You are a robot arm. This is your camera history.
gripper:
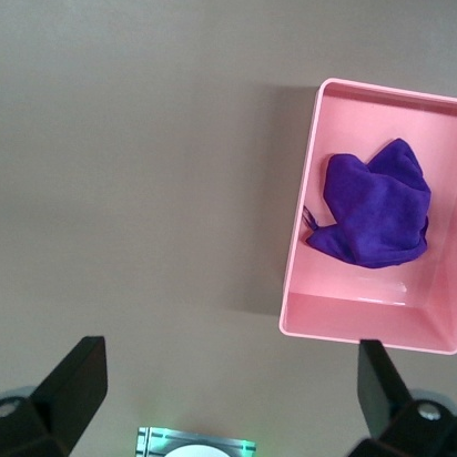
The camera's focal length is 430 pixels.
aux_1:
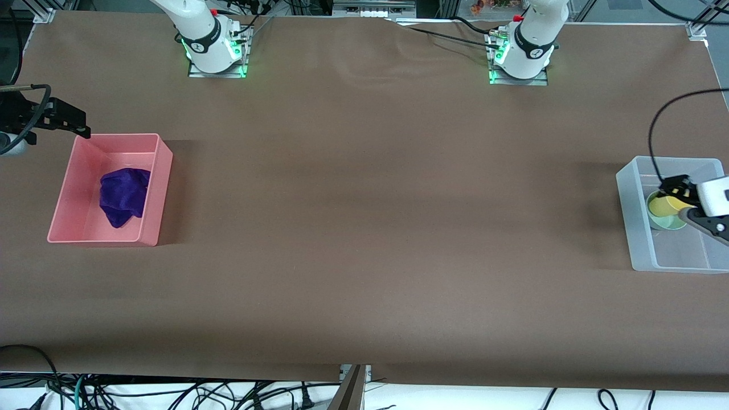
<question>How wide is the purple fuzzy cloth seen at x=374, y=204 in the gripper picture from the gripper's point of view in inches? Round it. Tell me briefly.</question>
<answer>Roughly 5 inches.</answer>
